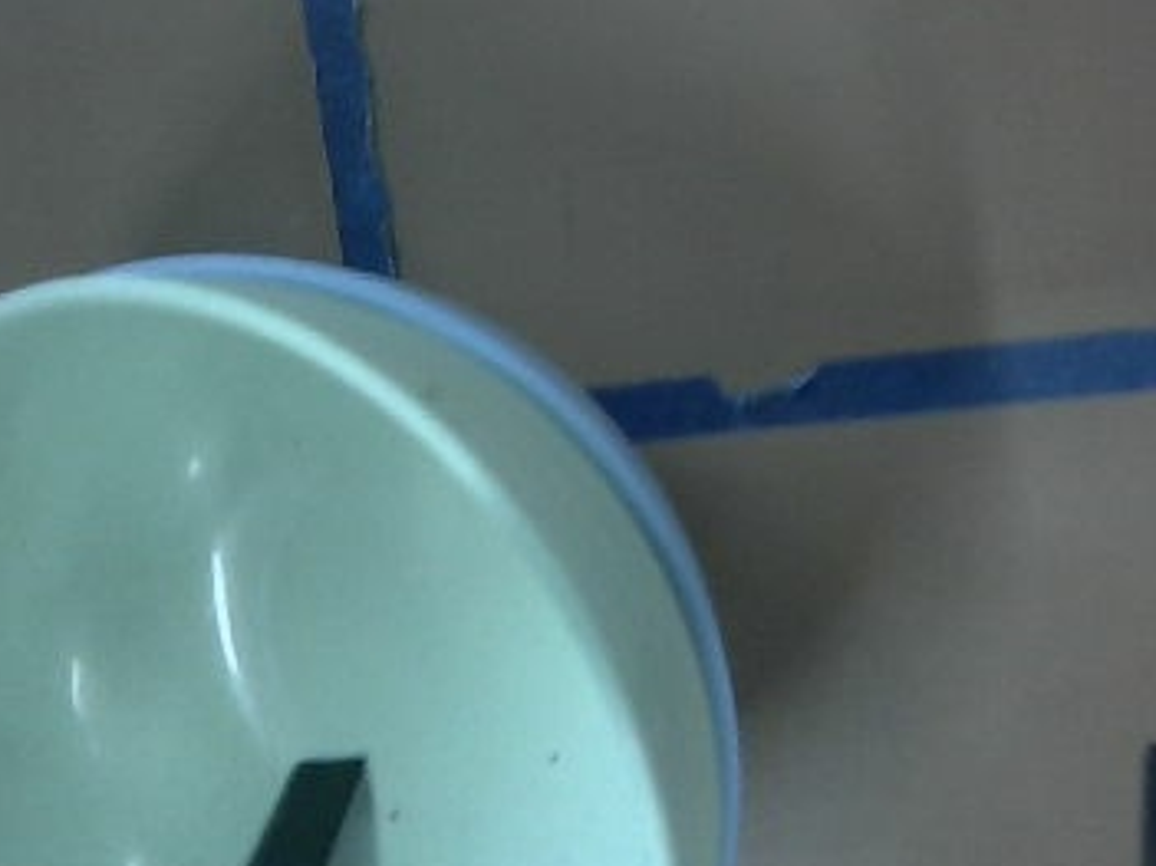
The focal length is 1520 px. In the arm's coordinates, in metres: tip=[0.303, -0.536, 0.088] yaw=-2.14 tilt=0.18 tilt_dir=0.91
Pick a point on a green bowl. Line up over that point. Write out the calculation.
Green bowl: pixel (182, 528)
Going straight down, the gripper lands at: (816, 572)
Offset right in the picture ~ -0.104 m
Offset up in the picture ~ 0.008 m
Picture right, in the arm's axes = (cos(yaw), sin(yaw)) = (cos(-2.14), sin(-2.14)) = (-0.539, -0.842)
Picture up, in the arm's axes = (-sin(yaw), cos(yaw)) = (0.842, -0.539)
Move = offset right * picture right + offset up * picture up = -0.104 * (-0.539, -0.842) + 0.008 * (0.842, -0.539) = (0.063, 0.083) m
Target = tip + move = (0.303, -0.536) + (0.063, 0.083) = (0.366, -0.453) m
Distance to move = sqrt(0.063**2 + 0.083**2) = 0.104 m
Lined up before the move (within 0.02 m)? 0.104 >= 0.02, so no
